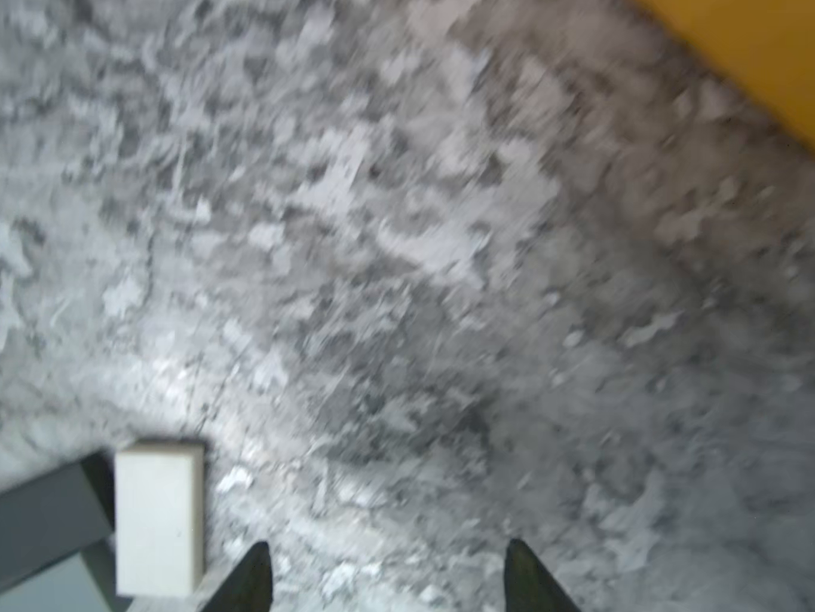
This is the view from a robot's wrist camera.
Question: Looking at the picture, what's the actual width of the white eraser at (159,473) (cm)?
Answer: 2.8 cm.

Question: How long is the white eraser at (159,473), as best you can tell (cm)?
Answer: 4.7 cm.

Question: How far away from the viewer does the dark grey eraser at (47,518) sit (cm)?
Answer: 13.1 cm.

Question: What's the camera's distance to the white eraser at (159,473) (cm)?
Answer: 13.0 cm.

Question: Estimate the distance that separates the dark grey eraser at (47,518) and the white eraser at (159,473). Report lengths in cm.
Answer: 4.0 cm.

